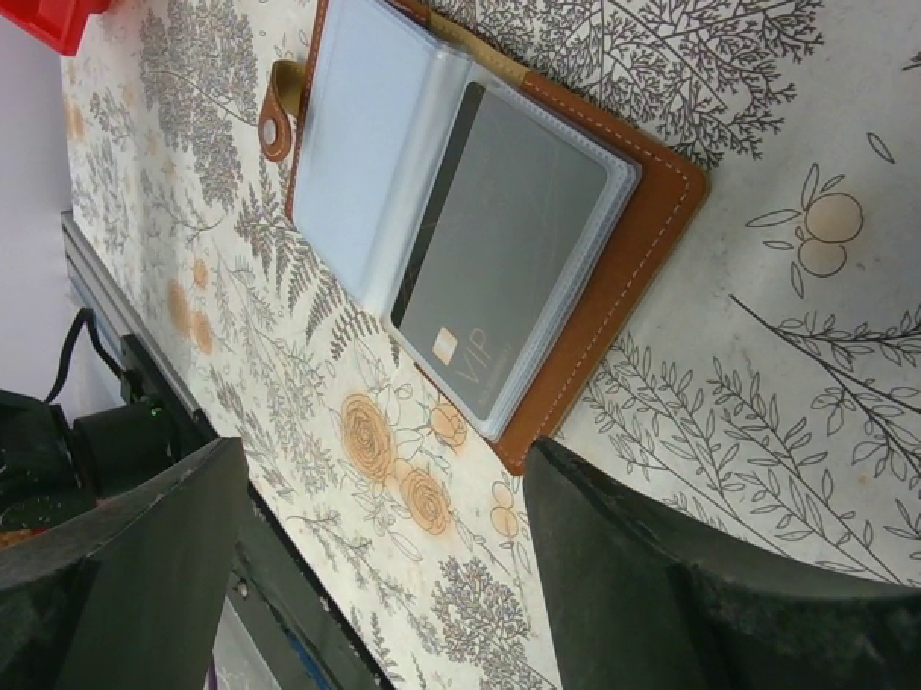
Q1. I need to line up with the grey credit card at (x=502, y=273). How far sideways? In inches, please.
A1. Right 1.3 inches

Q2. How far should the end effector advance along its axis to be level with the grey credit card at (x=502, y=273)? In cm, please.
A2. 5.8 centimeters

